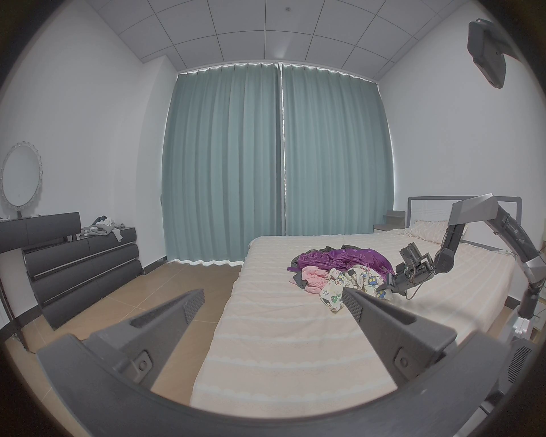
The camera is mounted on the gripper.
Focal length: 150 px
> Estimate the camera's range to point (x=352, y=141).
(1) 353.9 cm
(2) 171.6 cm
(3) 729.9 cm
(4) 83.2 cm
2
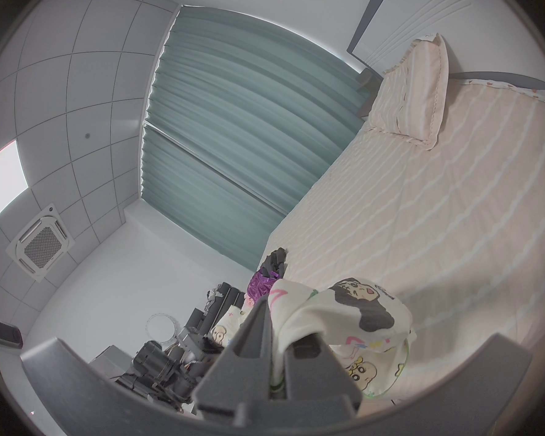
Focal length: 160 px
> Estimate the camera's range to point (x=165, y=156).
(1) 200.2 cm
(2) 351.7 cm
1
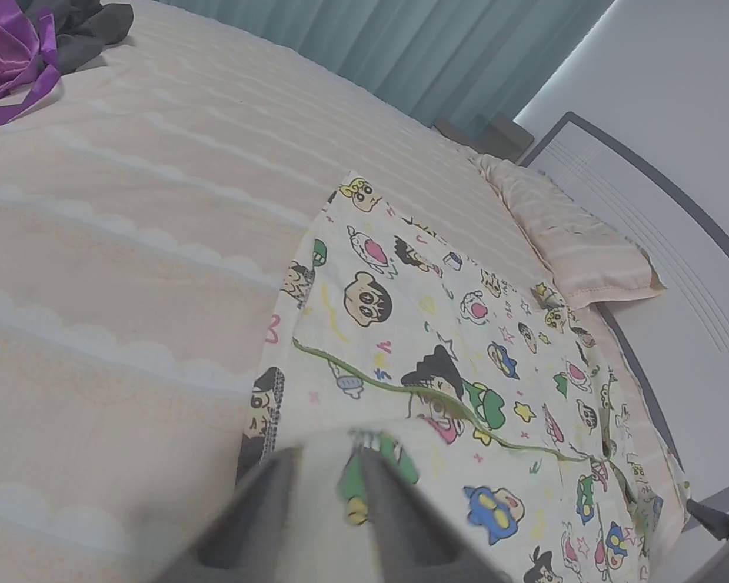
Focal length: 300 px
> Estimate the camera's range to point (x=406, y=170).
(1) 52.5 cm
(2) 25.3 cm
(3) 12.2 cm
1
